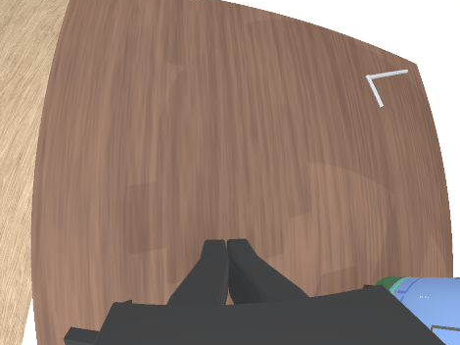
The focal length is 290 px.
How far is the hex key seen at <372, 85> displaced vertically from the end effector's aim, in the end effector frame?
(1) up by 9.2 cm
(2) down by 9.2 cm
(1) up by 9.2 cm
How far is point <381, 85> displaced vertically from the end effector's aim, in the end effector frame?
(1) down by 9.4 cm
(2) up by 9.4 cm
(2) up by 9.4 cm
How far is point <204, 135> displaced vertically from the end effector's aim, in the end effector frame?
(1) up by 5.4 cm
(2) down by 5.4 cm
(1) up by 5.4 cm
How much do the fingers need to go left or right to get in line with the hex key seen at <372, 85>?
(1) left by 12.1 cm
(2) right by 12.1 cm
(2) right by 12.1 cm
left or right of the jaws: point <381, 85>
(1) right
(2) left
(1) right
